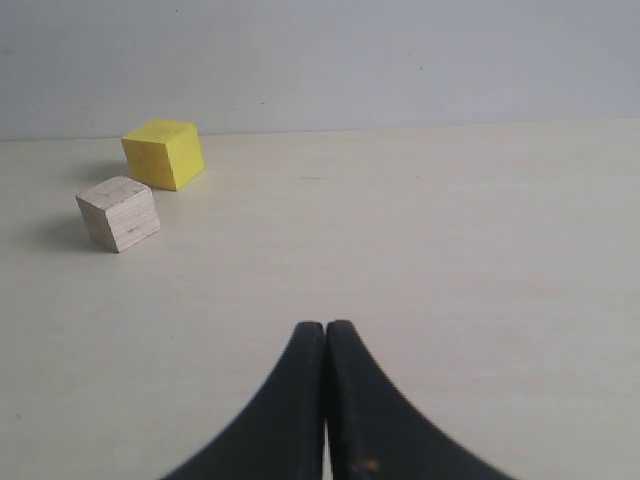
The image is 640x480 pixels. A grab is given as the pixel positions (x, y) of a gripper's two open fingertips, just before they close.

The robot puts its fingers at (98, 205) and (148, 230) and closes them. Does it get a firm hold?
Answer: Yes

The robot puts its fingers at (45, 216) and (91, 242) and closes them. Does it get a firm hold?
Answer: No

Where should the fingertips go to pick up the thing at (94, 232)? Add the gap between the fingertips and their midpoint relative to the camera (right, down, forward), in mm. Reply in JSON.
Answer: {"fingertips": [[86, 235], [164, 212]], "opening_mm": 74, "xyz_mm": [-186, 3, 481]}

